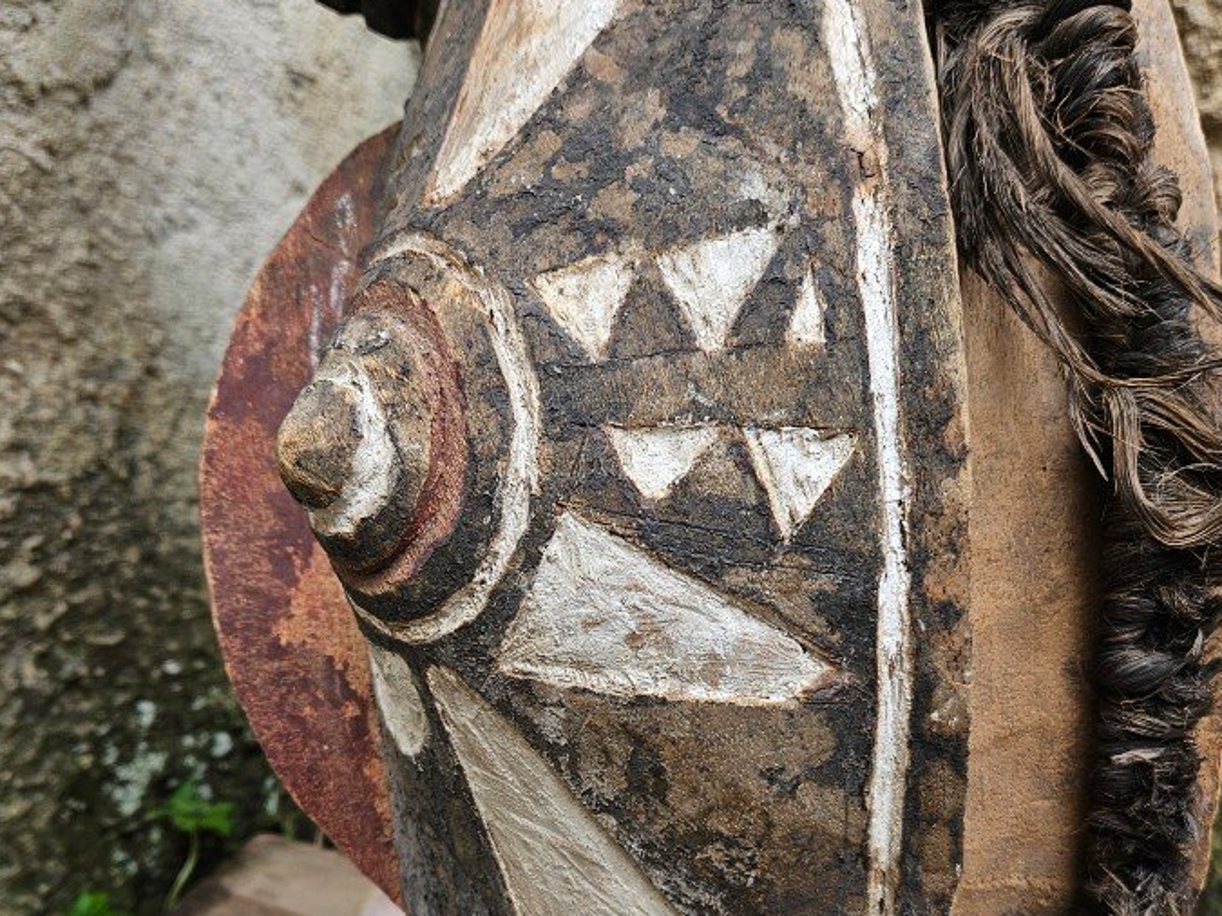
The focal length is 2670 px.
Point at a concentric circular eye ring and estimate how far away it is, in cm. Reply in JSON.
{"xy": [419, 440], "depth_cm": 47.9}
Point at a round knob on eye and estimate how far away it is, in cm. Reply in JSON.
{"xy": [362, 440], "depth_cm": 47.5}
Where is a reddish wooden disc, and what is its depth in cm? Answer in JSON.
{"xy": [274, 529], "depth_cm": 60.8}
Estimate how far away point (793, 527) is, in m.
0.48
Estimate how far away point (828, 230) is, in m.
0.47
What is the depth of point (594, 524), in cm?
48.1
